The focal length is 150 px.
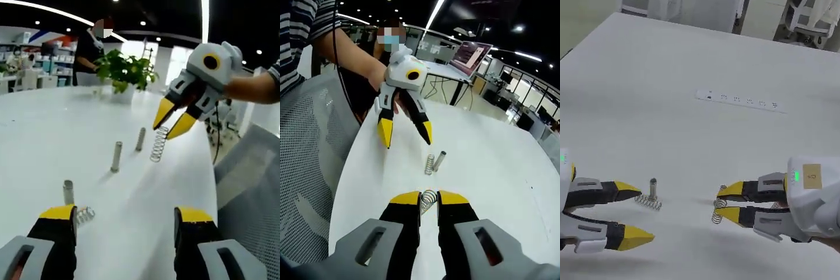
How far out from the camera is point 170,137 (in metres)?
0.195

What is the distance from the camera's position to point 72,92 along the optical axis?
949mm

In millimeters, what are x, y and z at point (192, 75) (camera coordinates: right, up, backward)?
(93, 110, -231)

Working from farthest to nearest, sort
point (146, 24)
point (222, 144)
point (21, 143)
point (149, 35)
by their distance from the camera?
point (149, 35) → point (146, 24) → point (222, 144) → point (21, 143)

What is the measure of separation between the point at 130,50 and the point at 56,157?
550.6 cm

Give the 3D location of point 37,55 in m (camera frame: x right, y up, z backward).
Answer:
(-3.158, 2.669, -3.290)

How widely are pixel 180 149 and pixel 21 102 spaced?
74.3 cm

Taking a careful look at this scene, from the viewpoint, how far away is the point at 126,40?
457.8cm

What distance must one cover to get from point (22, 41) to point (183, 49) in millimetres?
5259

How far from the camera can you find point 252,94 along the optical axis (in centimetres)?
27.4

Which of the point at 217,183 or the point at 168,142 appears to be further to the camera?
the point at 168,142

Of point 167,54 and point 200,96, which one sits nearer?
point 200,96

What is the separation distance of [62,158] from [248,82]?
451mm

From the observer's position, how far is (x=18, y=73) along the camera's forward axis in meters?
1.770

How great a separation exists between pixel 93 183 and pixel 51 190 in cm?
7.1

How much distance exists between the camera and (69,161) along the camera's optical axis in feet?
0.874

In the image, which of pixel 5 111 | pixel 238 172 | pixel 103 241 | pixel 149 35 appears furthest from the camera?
pixel 149 35

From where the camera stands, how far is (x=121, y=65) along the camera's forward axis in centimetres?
78.6

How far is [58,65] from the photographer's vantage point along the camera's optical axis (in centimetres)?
395.0

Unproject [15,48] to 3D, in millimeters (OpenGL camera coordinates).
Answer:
(-3812, 2890, -2737)

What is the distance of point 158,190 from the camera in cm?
24.9

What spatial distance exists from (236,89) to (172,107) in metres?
0.196
